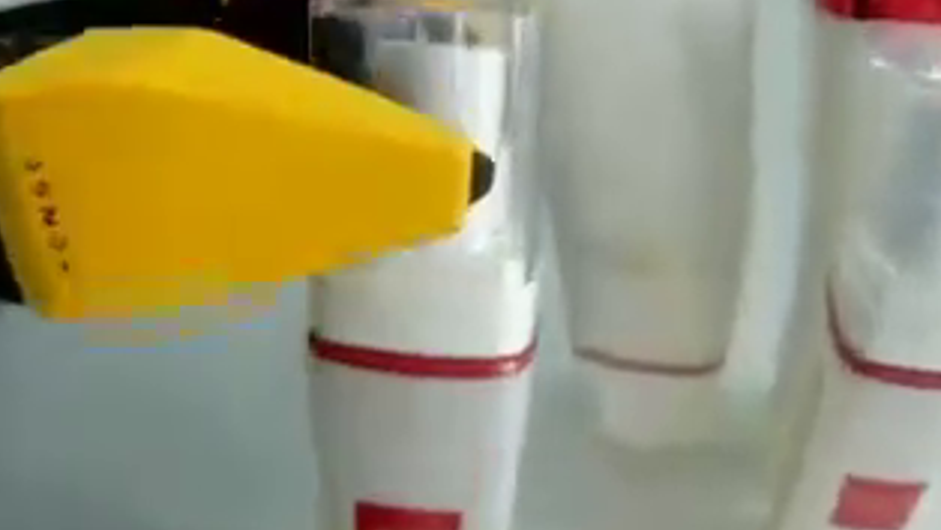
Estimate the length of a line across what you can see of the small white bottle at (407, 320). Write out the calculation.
Actual span ≈ 2.6 cm
Opposite edges: (313, 319), (535, 323)
Span in the image = √((535 - 313)² + (323 - 319)²) = 222 px
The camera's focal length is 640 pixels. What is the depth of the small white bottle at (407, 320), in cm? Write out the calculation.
Depth = focal length · actual span / span in the image = 640 · 2.6 / 222 = 7.5 cm
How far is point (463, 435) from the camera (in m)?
0.077
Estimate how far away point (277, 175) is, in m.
0.055
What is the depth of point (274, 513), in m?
0.178
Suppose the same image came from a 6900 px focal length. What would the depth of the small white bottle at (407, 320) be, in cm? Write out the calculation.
Depth = focal length · actual span / span in the image = 6900 · 2.6 / 222 = 80.8 cm
